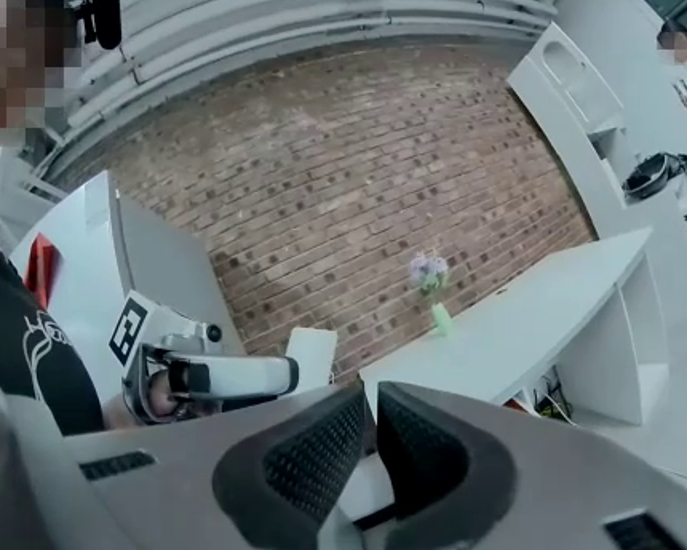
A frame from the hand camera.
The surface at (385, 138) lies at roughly 45.9 in from the camera.
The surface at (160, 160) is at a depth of 43.0 in.
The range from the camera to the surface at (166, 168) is 42.9 in.
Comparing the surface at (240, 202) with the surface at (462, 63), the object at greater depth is the surface at (462, 63).
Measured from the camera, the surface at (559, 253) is 40.4 in away.
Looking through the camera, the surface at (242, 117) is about 44.8 in away.
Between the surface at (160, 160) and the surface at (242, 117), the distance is 20.3 in.
